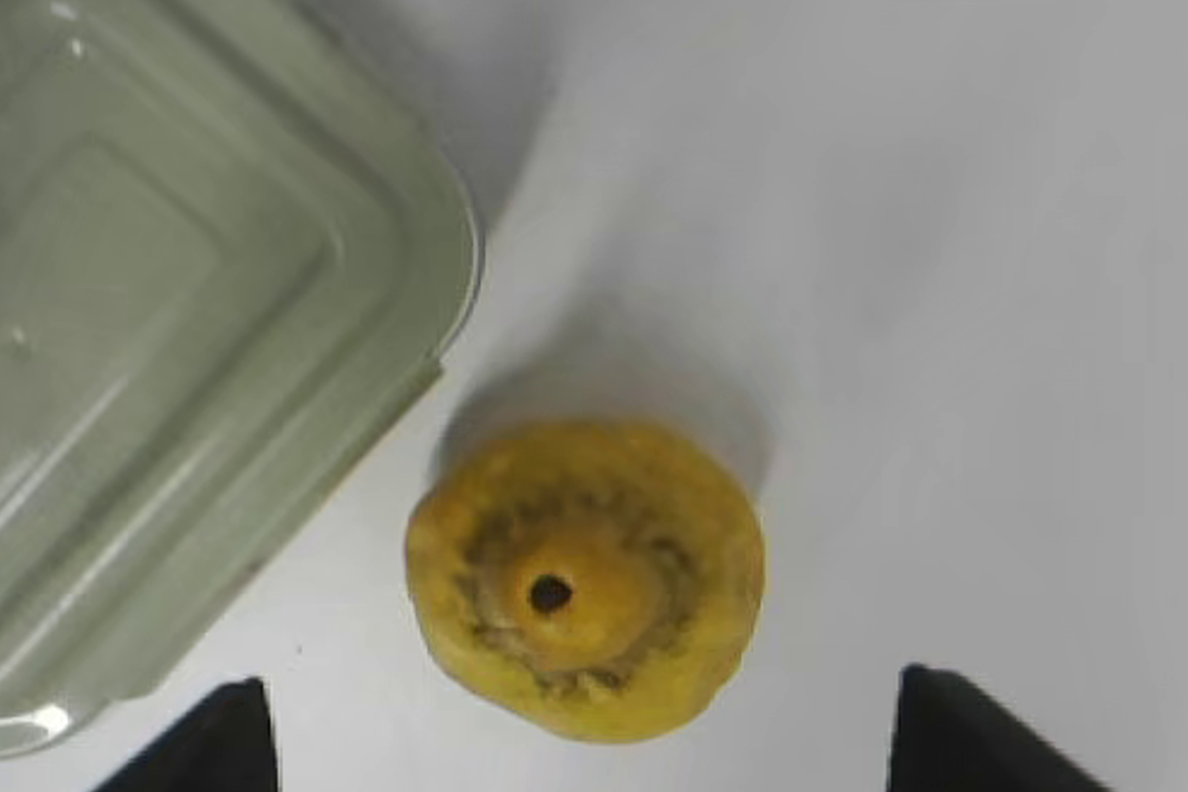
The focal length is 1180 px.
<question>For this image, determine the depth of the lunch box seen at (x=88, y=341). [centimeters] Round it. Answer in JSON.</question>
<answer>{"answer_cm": 20}</answer>
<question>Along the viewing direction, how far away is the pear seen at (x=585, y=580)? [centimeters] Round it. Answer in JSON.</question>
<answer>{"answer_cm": 19}</answer>
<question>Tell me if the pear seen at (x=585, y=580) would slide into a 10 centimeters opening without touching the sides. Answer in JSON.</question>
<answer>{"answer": true}</answer>
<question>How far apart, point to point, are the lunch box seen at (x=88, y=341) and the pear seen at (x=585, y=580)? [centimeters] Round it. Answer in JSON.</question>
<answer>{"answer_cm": 9}</answer>
